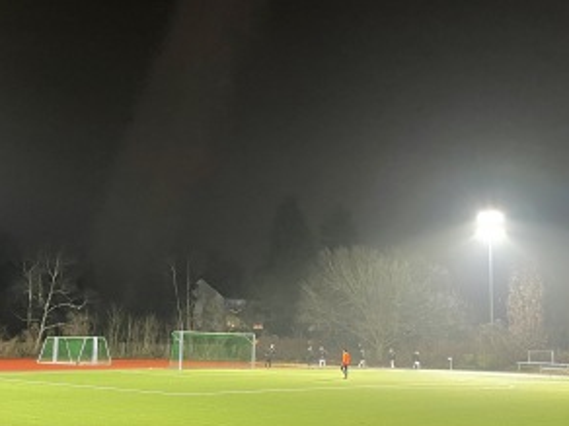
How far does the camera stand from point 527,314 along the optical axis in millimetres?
71210

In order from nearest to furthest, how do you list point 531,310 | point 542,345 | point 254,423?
point 254,423, point 542,345, point 531,310

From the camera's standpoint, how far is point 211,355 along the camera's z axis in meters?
57.8

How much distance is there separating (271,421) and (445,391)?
13.7m

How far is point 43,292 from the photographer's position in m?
63.6

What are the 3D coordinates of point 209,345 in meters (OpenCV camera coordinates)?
(-5.35, 9.45, 57.99)

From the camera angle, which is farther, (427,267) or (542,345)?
(427,267)

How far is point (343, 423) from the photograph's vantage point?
18.2m

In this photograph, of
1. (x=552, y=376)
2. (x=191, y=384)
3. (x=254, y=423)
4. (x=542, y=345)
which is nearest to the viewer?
(x=254, y=423)

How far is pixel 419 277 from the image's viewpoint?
7002cm

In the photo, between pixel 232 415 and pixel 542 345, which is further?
pixel 542 345

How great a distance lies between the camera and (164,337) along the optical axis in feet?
219

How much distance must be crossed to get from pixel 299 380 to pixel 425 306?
32639mm

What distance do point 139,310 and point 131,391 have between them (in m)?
51.1

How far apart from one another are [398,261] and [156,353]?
21474 mm

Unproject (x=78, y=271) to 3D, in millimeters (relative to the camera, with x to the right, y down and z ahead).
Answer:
(-17895, 5134, 70363)

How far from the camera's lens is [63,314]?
63927 mm

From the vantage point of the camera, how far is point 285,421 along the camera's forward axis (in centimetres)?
1834

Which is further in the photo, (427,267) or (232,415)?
(427,267)

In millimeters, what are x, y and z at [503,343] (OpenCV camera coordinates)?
(15313, 9233, 58955)

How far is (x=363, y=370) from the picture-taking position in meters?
52.0

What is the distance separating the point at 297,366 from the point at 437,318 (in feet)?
56.2

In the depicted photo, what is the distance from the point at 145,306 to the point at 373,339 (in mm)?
23374
